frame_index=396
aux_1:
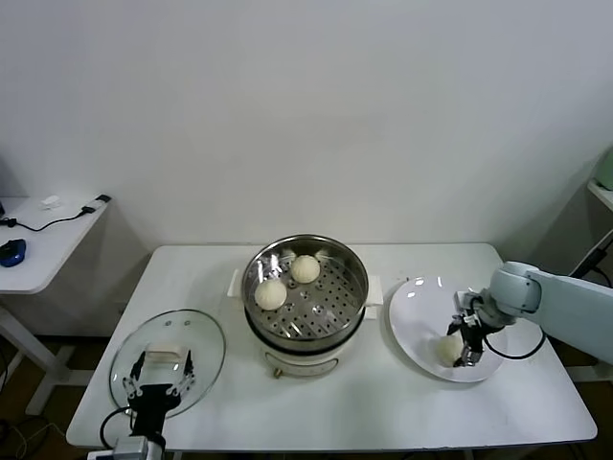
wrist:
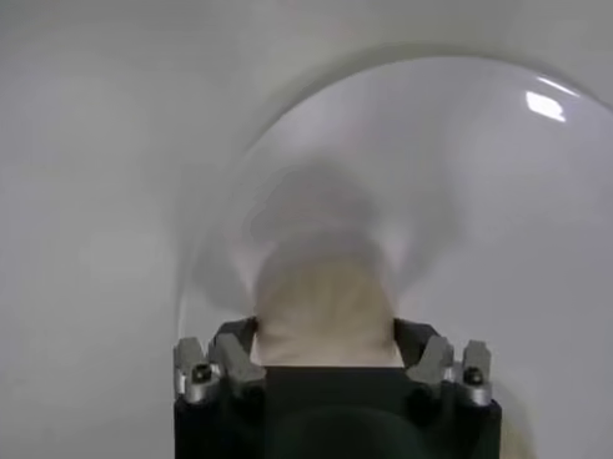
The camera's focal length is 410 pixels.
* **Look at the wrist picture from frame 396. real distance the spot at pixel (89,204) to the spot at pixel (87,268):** 3.9 centimeters.
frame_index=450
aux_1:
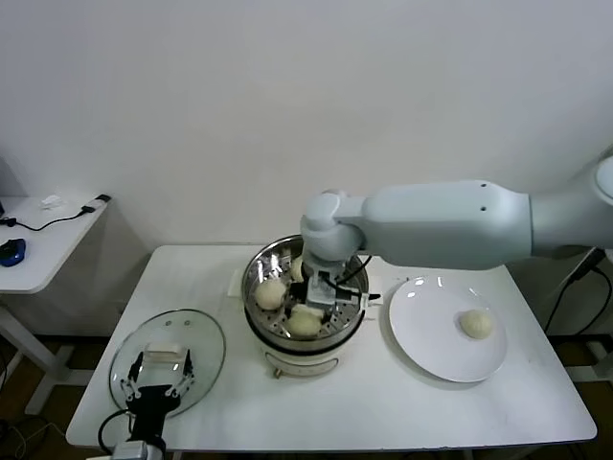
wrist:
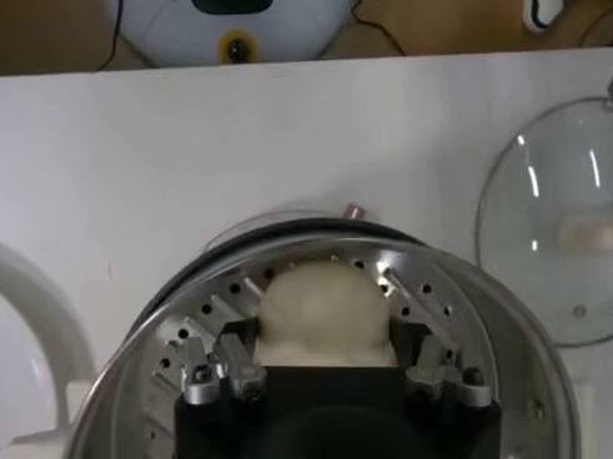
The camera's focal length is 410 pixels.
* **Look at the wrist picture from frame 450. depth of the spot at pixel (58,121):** 37.8 centimeters.
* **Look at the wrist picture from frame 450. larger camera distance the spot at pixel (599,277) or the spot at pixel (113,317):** The spot at pixel (599,277).
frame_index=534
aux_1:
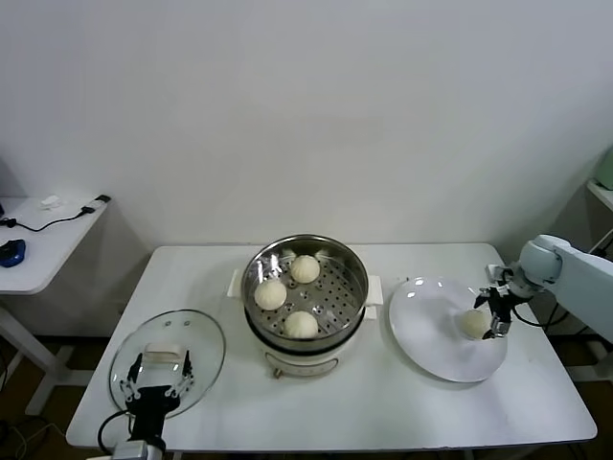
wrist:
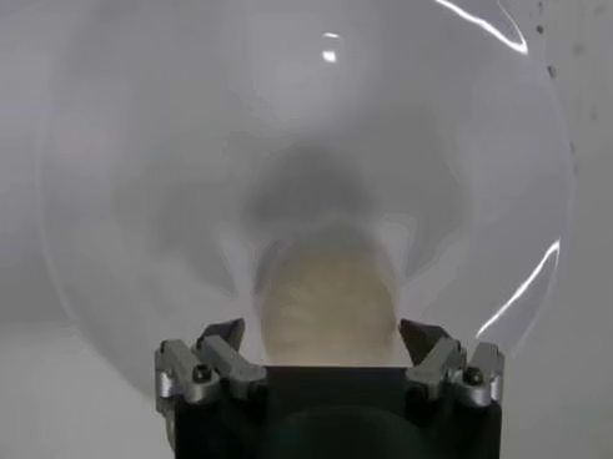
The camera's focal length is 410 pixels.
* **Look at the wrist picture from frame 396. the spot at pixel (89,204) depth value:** 24.7 centimeters.
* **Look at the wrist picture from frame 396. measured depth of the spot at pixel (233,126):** 25.7 centimeters.
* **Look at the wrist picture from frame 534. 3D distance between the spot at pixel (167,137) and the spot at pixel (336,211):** 11.4 centimeters.
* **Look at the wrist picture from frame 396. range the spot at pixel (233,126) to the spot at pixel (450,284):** 16.9 centimeters.
